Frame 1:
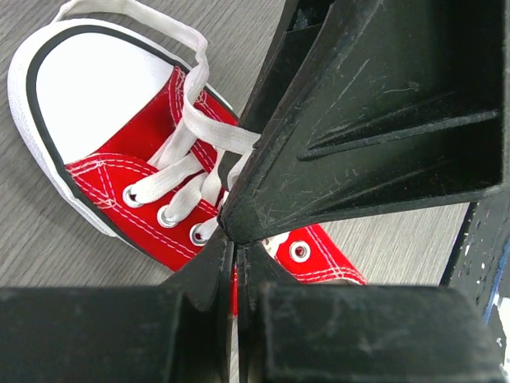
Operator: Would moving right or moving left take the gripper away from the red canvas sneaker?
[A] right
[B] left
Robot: [A]
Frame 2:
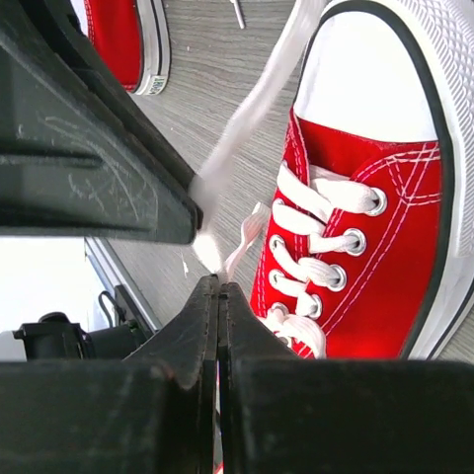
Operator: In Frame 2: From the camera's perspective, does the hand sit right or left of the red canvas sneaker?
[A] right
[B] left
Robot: [B]
